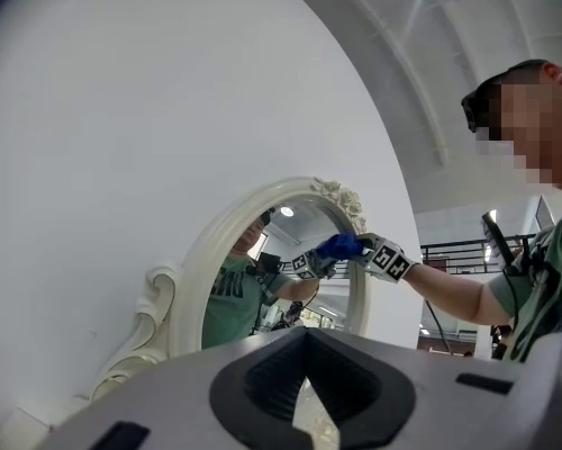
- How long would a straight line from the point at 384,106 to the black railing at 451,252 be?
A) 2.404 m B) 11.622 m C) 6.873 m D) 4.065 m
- D
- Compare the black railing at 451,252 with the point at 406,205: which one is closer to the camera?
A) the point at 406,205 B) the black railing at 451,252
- A
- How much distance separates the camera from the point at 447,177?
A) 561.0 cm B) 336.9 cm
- B
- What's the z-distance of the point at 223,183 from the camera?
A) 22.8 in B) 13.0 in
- B
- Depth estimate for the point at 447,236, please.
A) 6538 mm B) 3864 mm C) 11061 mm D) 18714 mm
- B
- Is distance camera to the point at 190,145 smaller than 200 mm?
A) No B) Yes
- A
